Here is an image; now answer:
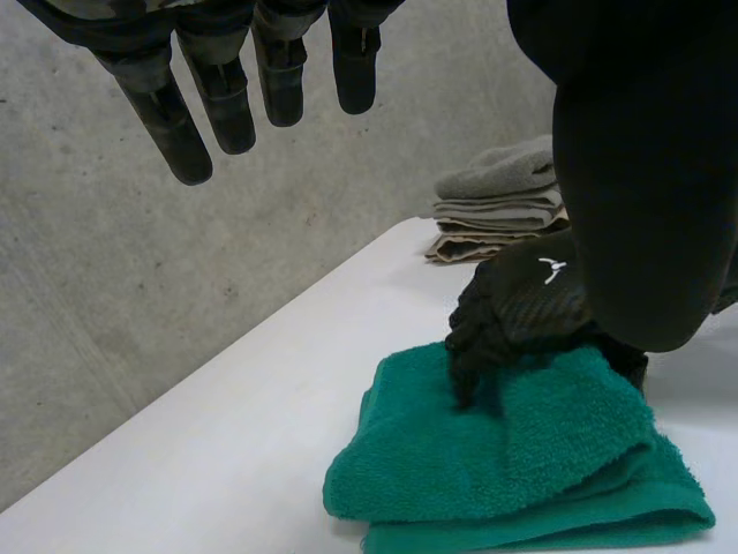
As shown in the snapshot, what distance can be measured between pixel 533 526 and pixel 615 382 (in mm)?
90

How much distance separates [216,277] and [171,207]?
12.7cm

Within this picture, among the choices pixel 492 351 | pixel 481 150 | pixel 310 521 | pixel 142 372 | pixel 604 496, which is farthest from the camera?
pixel 481 150

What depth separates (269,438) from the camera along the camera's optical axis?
452 mm

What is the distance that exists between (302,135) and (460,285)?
0.442m

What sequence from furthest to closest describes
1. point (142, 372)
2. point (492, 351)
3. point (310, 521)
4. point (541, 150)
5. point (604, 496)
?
point (142, 372) > point (541, 150) > point (310, 521) > point (492, 351) > point (604, 496)

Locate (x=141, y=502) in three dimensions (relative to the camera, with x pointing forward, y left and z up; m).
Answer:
(0.440, 0.225, -0.218)

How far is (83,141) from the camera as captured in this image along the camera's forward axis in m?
0.596

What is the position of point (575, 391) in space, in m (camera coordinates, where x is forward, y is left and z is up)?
(0.249, -0.114, -0.061)

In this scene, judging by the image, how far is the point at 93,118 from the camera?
0.604 m

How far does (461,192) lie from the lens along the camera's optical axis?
0.610m

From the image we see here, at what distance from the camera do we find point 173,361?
678mm

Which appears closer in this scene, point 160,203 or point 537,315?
point 537,315

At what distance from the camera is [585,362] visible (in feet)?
0.828

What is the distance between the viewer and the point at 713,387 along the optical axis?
0.308 m

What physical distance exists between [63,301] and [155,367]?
151 millimetres

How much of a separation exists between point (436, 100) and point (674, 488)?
103.7 cm

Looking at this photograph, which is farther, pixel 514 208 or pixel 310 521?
pixel 514 208

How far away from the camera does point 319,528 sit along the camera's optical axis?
328 mm

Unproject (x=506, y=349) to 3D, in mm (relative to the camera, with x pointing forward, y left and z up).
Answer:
(273, -83, -41)

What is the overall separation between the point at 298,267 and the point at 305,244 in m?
0.046

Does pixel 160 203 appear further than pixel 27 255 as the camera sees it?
Yes

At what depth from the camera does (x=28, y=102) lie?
1.825 feet
